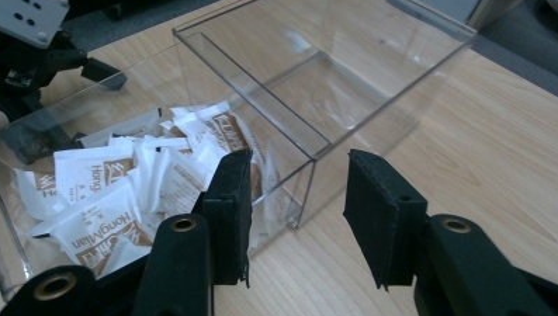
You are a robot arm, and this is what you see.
Question: i need the depth for the packets near [110, 190]
Use cm.
Answer: 19.4 cm

Question: Range to pixel [33, 13], in cm?
Answer: 21.2 cm

Question: Depth estimate for pixel [225, 47], please. Use cm.
Answer: 27.9 cm

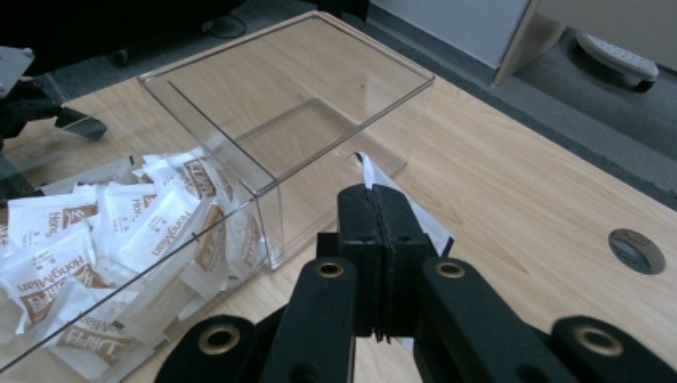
Question: i need the depth for pixel [66, 200]
Use cm.
Answer: 25.1 cm

Question: Range to the box near [280, 130], in cm?
Answer: 40.4 cm

Question: Depth estimate for pixel [529, 283], please. Use cm.
Answer: 30.5 cm

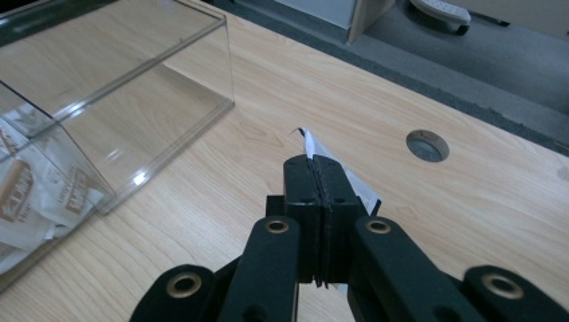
Question: i need the depth for pixel [297, 152]
Use cm.
Answer: 32.4 cm

Question: Range to pixel [137, 22], in cm?
Answer: 36.1 cm

Question: Depth estimate for pixel [313, 303], please. Use cm.
Answer: 23.2 cm

